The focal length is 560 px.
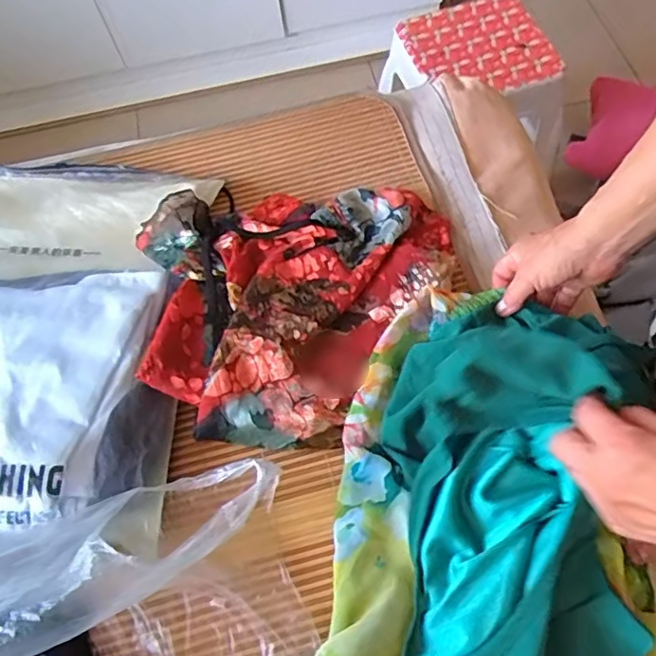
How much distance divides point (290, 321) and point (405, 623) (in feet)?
0.859

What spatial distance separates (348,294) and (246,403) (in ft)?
0.454

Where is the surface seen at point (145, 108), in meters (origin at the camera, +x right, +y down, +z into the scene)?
(-0.468, -0.563, 1.430)

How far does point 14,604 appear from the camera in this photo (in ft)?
1.121

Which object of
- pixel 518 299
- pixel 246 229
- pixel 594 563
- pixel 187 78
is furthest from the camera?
pixel 187 78

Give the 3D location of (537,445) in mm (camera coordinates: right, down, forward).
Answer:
(159, 89, 423)

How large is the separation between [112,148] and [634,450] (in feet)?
2.082

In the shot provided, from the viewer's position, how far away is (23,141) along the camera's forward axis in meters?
1.437

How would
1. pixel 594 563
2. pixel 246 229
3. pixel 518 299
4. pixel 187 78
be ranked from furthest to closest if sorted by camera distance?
pixel 187 78 → pixel 246 229 → pixel 518 299 → pixel 594 563

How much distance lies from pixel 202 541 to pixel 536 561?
0.238 meters

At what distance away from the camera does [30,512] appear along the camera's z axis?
45.4cm

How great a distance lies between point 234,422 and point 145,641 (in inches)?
7.28

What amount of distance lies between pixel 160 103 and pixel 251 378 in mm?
1163

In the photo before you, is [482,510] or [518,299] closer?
[482,510]

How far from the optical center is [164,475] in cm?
48.1

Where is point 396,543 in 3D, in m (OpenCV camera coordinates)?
(0.055, 0.173, 0.447)

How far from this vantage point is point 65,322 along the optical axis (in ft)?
1.760

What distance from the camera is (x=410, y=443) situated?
47.9cm

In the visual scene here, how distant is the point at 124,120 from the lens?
142.5cm

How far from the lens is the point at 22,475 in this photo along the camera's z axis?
18.06 inches

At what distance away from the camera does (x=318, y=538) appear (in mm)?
473

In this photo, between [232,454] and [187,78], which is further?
[187,78]

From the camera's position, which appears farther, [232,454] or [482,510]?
[232,454]
